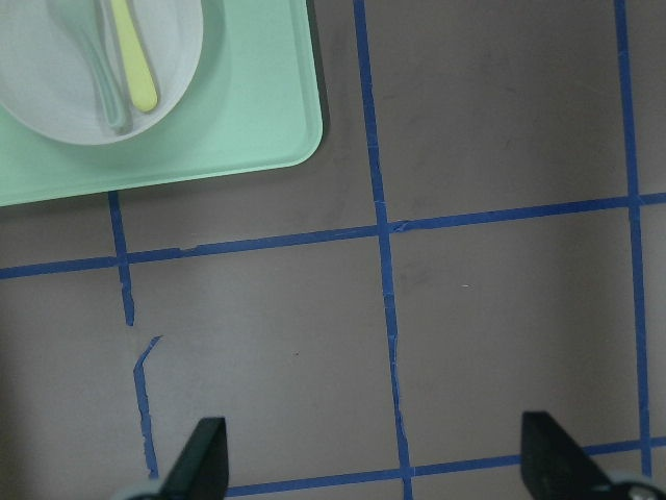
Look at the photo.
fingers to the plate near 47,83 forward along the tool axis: 0.281 m
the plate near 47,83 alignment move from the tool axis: left 0.269 m; up 0.177 m
